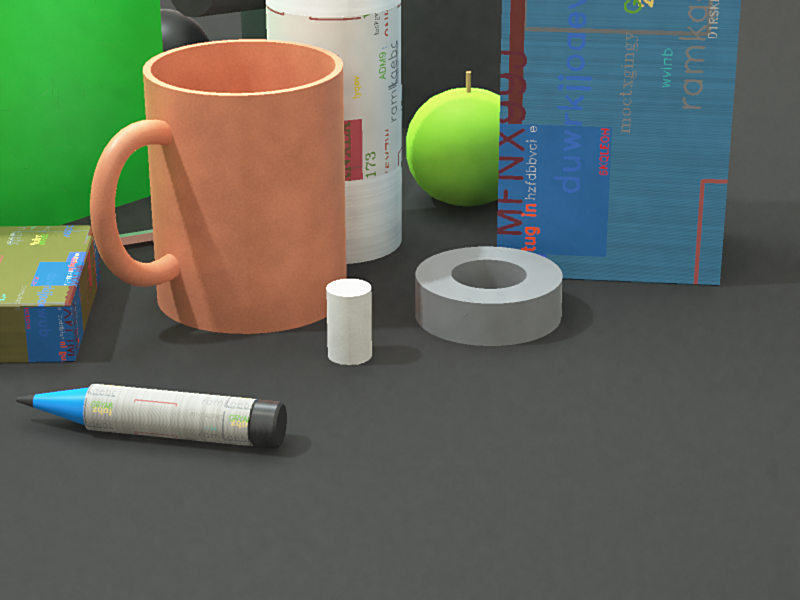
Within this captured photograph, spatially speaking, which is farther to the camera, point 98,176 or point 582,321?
point 582,321

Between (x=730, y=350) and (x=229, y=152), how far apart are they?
21.8 cm

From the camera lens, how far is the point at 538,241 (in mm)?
792

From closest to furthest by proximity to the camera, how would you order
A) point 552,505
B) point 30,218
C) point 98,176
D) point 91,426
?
point 552,505, point 91,426, point 98,176, point 30,218

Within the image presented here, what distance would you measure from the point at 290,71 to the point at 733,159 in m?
0.281

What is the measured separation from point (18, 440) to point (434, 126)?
28.4 centimetres

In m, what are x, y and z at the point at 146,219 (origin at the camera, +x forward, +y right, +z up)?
(0.868, -0.123, 0.039)

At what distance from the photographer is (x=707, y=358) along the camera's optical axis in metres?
0.723

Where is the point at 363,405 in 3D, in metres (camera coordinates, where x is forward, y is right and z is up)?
(0.686, -0.014, -0.040)

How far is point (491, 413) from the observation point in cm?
67.9

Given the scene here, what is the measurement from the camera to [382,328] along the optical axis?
2.463ft

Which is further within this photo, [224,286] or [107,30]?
[107,30]

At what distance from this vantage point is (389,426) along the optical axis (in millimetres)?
670

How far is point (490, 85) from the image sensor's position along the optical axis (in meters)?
1.013

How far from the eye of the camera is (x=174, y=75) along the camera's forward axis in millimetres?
766

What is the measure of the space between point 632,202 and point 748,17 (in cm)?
48.0

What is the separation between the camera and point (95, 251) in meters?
0.785
